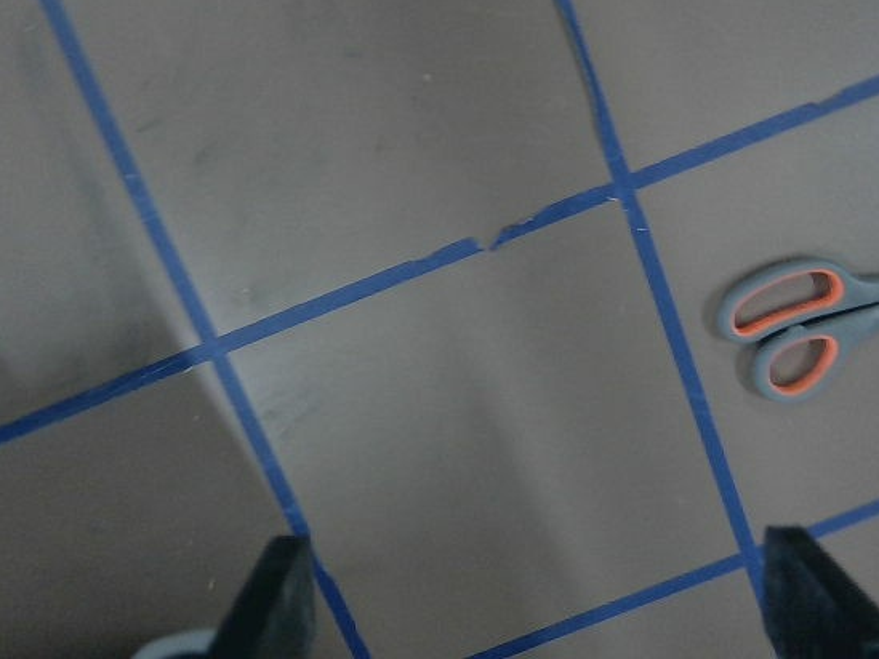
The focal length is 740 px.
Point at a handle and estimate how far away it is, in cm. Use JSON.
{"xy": [846, 291], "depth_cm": 41.3}
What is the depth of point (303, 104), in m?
0.387
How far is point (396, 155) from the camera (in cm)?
39.4
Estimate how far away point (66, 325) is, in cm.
40.3
